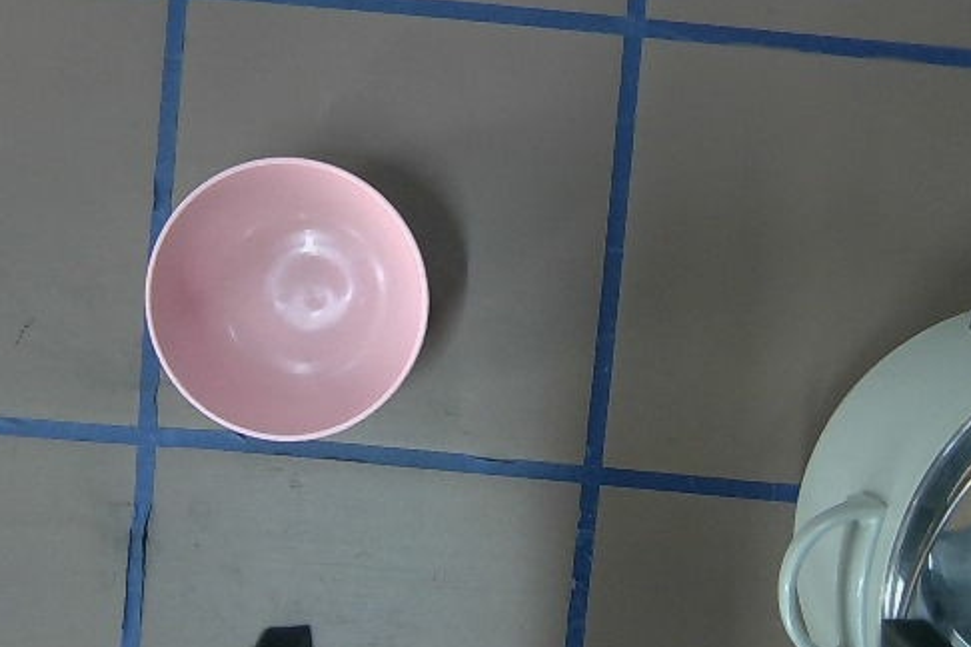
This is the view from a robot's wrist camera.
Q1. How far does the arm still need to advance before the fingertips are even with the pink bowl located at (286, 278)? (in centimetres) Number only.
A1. 32.8

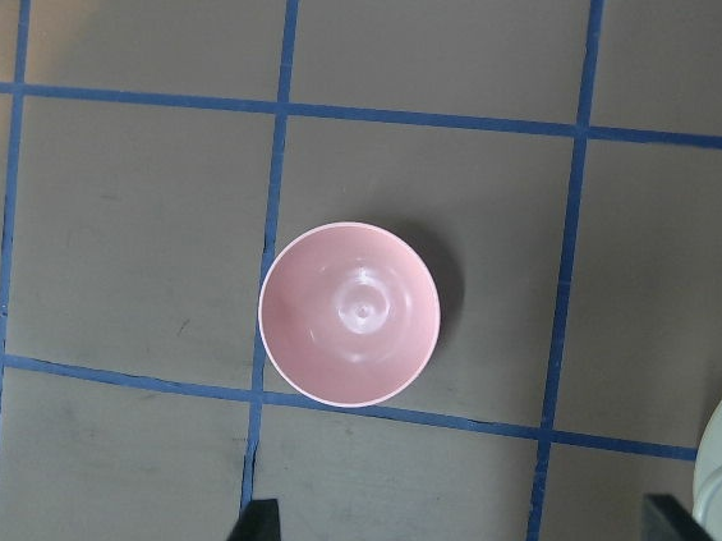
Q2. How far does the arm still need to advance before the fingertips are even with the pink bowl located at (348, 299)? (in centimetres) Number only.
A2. 31.8

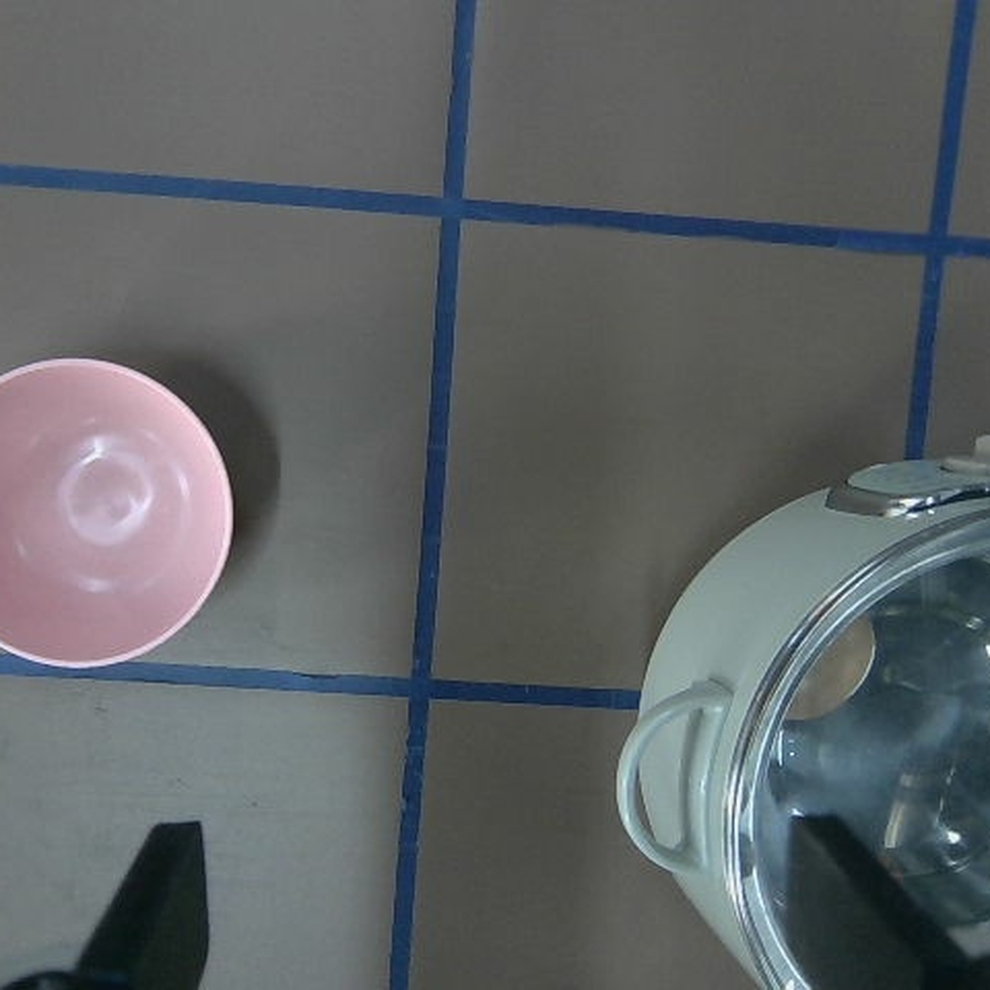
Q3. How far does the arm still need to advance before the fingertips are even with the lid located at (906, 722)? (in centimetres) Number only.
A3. 27.8

